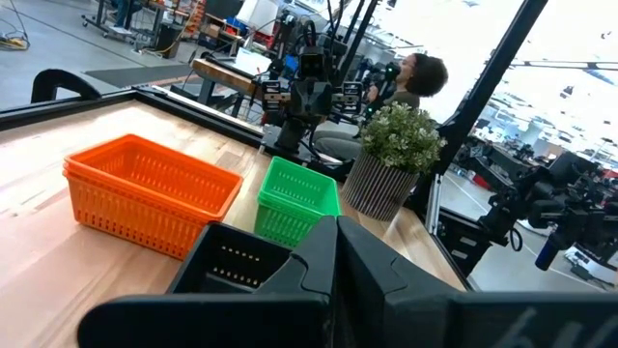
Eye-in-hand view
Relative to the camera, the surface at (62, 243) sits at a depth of 292 millimeters.
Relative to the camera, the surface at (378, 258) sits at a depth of 71 millimeters.
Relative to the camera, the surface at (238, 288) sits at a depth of 328 millimeters.
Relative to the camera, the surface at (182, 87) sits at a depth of 2445 millimeters.
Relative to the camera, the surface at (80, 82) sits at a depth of 553 millimeters.
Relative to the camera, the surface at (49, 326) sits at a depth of 226 millimeters.
